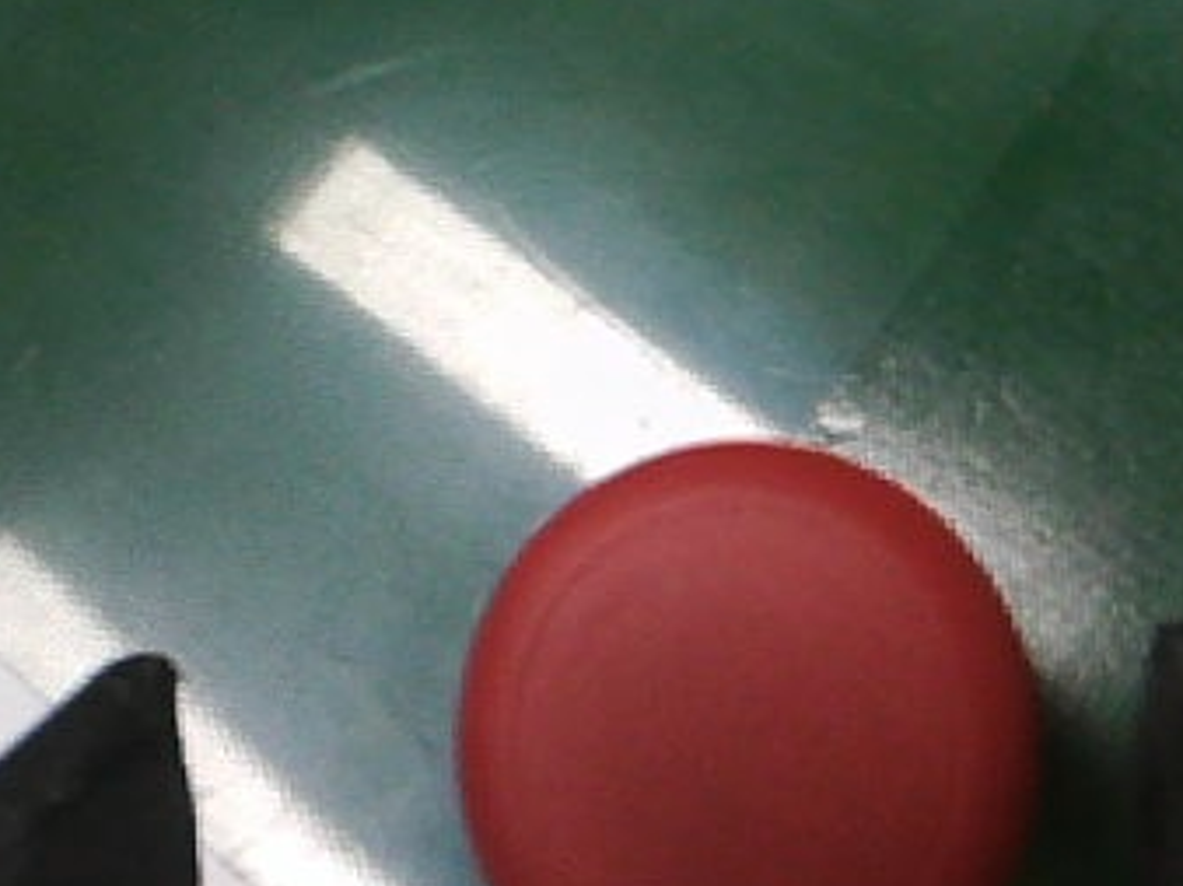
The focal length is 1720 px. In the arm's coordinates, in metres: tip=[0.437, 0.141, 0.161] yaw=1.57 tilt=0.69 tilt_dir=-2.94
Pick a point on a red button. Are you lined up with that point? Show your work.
Red button: pixel (750, 719)
Going straight down, the gripper lands at: (715, 782)
Error right in the image ≈ 0.002 m
Error up in the image ≈ 0.004 m
Image right, in the arm's axes = (cos(yaw), sin(yaw)) = (cos(1.57), sin(1.57)) = (0.001, 1.000)
Image up, in the arm's axes = (-sin(yaw), cos(yaw)) = (-1.000, 0.001)
Move = error right × image right + error up × image up = 0.002 × (0.001, 1.000) + 0.004 × (-1.000, 0.001) = (-0.004, 0.002) m
New position = tip + move = (0.437, 0.141) + (-0.004, 0.002) = (0.433, 0.143) m
Distance to move = √((-0.004)² + 0.002²) = 0.004 m
Lined up (within 0.02 m)? 0.004 < 0.02, so yes
